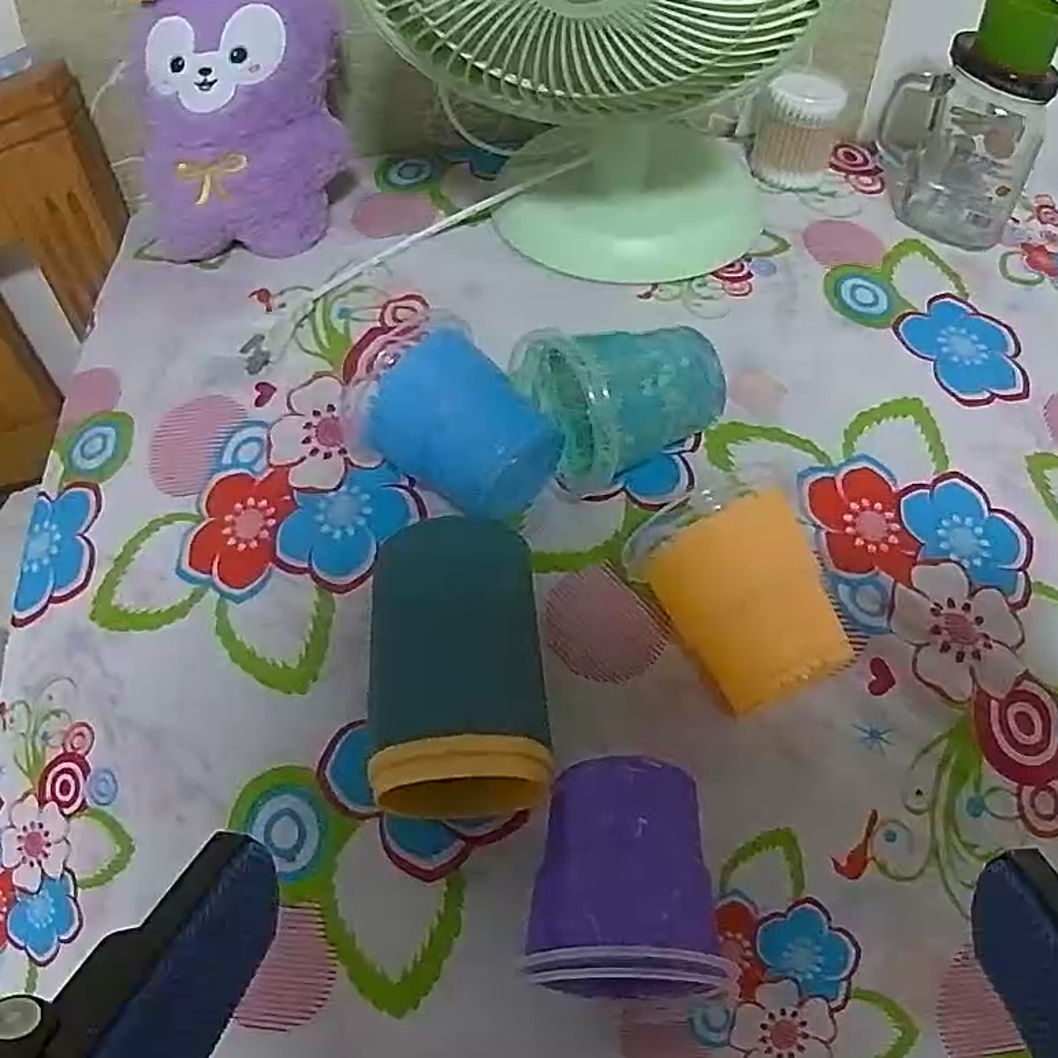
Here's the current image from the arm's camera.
**Question:** If the photo were mistakenly rotated 180 degrees and then flipped left-to-right, which side of centre would the purple plush be on, left or right?
a: right
b: left
**Answer:** b

**Question:** From the camera's view, the space between the purple plush and the blue plastic cup located at [440, 409] lies on which side of the purple plush, right or left?
a: right
b: left
**Answer:** a

**Question:** To close the gap between the blue plastic cup located at [440, 409] and the teal cup located at [622, 397] by moving only the blue plastic cup located at [440, 409], which way should the arm slide it in the image, right or left?
a: right
b: left
**Answer:** a

**Question:** Which of the blue plastic cup located at [440, 409] or the purple plush sits with a smaller gap to the image's lower border?
a: the purple plush
b: the blue plastic cup
**Answer:** b

**Question:** Measuring distance in pixels from the image's bottom edge, which of the purple plush or the blue plastic cup located at [440, 409] is farther?
a: the blue plastic cup
b: the purple plush
**Answer:** b

